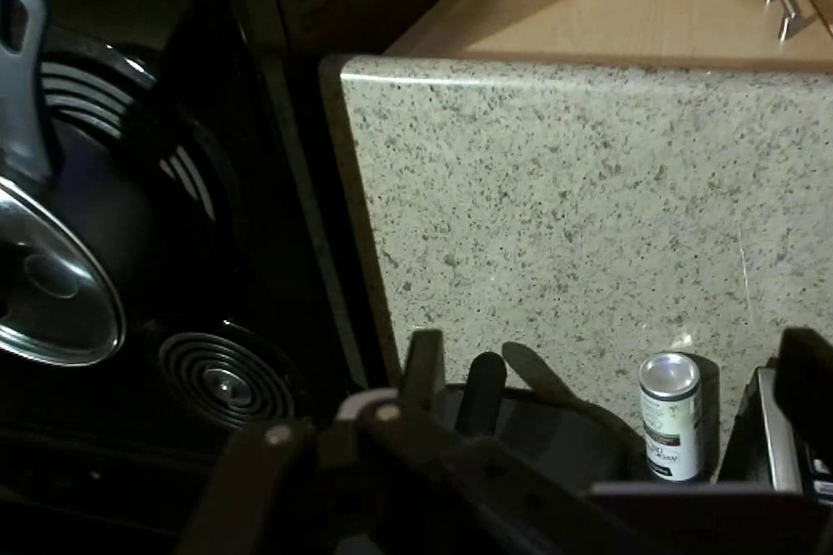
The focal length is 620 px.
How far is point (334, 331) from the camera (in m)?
0.573
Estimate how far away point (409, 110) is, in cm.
46.1
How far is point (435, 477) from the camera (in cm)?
9.1
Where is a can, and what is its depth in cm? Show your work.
Pixel: (672, 424)
Edges: (642, 418), (701, 414)
Size in pixels = √((701 - 642)² + (418 - 414)²) = 59 px
Physical size ≈ 5.1 cm
Distance from the camera = focal length · physical size / size in pixels = 620 · 5.1 / 59 = 53.6 cm
